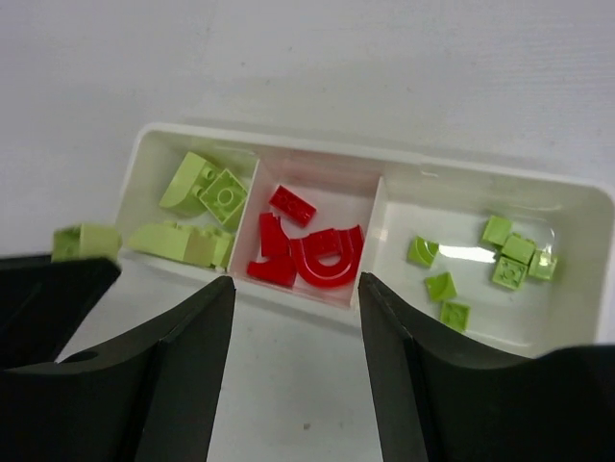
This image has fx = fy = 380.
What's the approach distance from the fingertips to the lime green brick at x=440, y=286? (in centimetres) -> In the gripper's forward direction, the gap from the tips to the lime green brick at x=440, y=286 measures 4.7 centimetres.
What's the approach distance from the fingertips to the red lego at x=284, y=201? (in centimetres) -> In the gripper's forward direction, the gap from the tips to the red lego at x=284, y=201 measures 11.1 centimetres.
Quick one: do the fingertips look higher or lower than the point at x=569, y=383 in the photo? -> In the photo, the fingertips appear higher than the point at x=569, y=383.
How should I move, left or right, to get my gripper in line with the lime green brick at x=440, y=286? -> To bring the tool in line with the lime green brick at x=440, y=286, nudge it right.
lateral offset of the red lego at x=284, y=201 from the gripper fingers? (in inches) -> With respect to the gripper tips, the lateral displacement of the red lego at x=284, y=201 is 0.5 inches left.
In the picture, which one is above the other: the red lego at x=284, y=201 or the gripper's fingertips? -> In the picture, the red lego at x=284, y=201 is above the gripper's fingertips.
